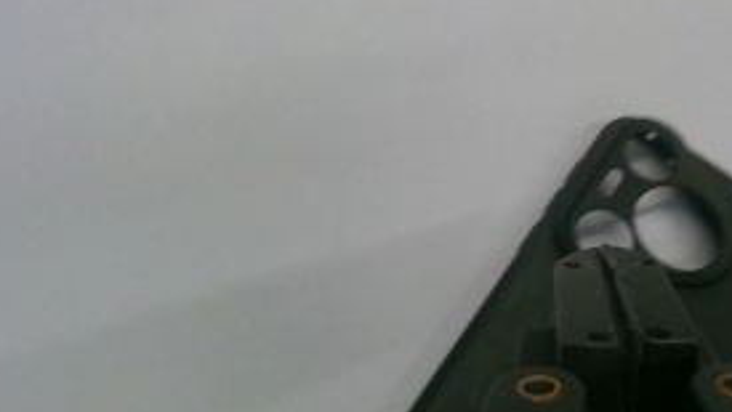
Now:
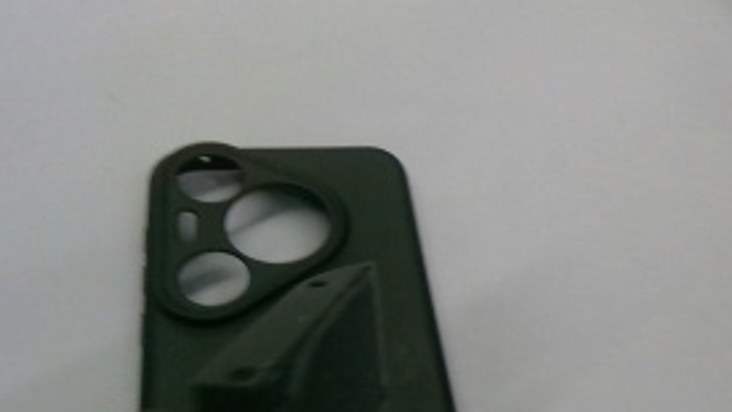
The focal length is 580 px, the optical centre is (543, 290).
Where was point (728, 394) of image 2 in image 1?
out of view
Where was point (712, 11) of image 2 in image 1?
out of view
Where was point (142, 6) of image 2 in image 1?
out of view
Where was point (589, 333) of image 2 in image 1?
out of view
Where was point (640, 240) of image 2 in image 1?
out of view
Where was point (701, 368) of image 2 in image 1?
out of view
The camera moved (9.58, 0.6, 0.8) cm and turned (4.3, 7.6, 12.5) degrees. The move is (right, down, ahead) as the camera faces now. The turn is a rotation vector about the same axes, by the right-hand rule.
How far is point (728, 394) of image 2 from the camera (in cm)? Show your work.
Match in image 1: out of view, so can't triangulate
Depth ≈ 20.2 cm
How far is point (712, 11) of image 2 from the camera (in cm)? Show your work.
Match in image 1: out of view, so can't triangulate
Depth ≈ 32.9 cm
